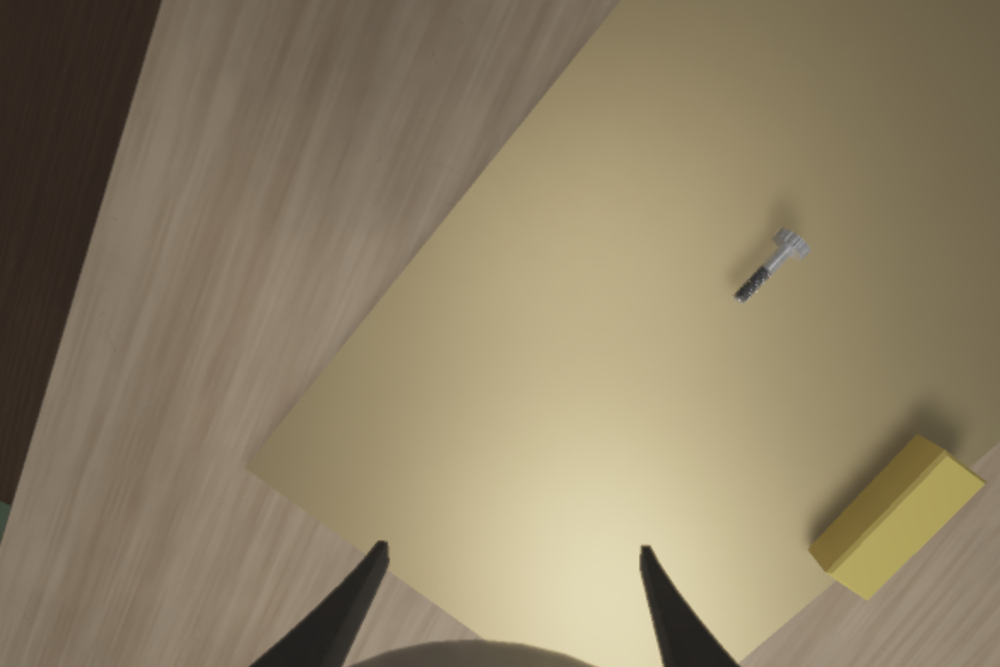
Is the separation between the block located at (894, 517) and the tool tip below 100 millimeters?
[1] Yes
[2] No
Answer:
[2]
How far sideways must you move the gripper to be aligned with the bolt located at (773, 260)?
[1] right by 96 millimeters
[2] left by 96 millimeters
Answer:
[1]
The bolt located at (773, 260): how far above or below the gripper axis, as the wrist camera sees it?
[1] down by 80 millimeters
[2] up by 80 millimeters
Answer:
[2]
